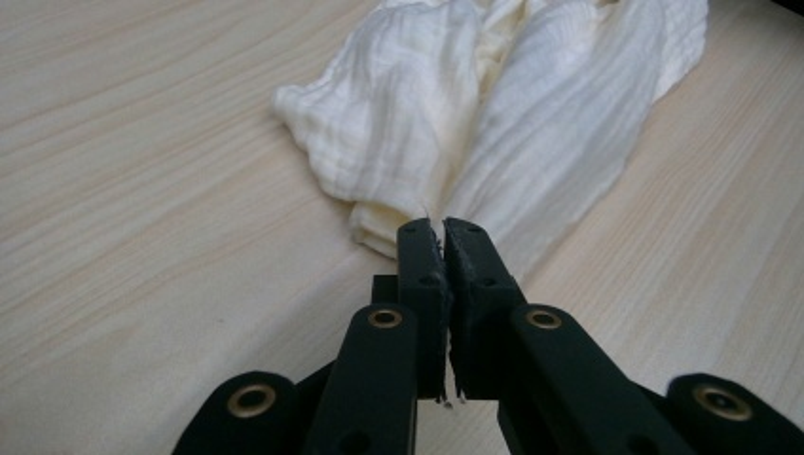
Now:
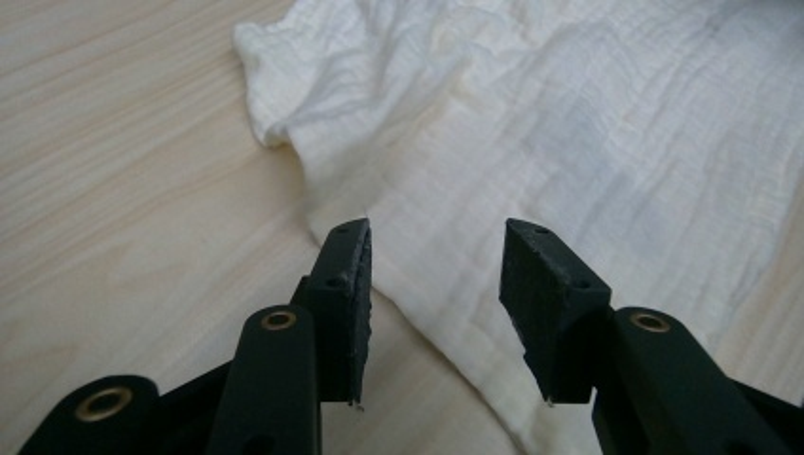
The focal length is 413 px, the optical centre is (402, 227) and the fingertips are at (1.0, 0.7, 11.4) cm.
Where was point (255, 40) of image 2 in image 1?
[300, 100]
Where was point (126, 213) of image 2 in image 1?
[134, 286]
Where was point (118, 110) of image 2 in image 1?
[130, 169]
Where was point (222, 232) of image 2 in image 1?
[246, 308]
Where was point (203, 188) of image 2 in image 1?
[224, 258]
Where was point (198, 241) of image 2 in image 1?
[216, 320]
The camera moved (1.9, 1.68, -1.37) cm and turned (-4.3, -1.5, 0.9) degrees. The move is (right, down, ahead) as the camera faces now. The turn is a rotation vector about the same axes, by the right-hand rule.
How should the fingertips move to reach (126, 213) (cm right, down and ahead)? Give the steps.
Same point in image 1: (134, 286)
Lens distortion: small
Corrected for the turn = (134, 286) rotated by (4.3, 1.5, -0.9) degrees = (152, 258)
Shift in y = 258 - 213 = 45 px
Pixels from centre = 258 - 227 = 31 px
Depth = (focal length * move down - pixels from centre * move ahead) / shift = (413 * 1.68 - 31 * (-1.37)) / 45 = (693.84 - (-42.47)) / 45 = 736.31 / 45 = 16.4 cm
Right of the camera = (x - centre x) * depth / focal length = (126 - 402) * 16.4 / 413 = -11.0 cm
Down from the camera = (y - centre y) * depth / focal length = (213 - 227) * 16.4 / 413 = -0.6 cm
Offset = (right, down, depth) - fingertips = (-11.0, -0.6, 16.4) - (1.0, 0.7, 11.4) = (-12.0, -1.3, 5.0) cm
Would closing now pinch that exact spot? no
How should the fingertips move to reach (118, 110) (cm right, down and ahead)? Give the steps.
Same point in image 1: (130, 169)
Lens distortion: small
Corrected for the turn = (130, 169) rotated by (4.3, 1.5, -0.9) degrees = (141, 142)
Shift in y = 142 - 110 = 32 px
Pixels from centre = 142 - 227 = -85 px
Depth = (focal length * move down - pixels from centre * move ahead) / shift = (413 * 1.68 - (-85) * (-1.37)) / 32 = (693.84 - 116.45) / 32 = 577.39 / 32 = 18.0 cm
Right of the camera ≈ -12.5 cm
Down from the camera ≈ -5.2 cm
Offset = (right, down, depth) - fingertips = (-12.5, -5.2, 18.0) - (1.0, 0.7, 11.4) = (-13.5, -5.9, 6.6) cm
Would closing now pinch that exact spot? no
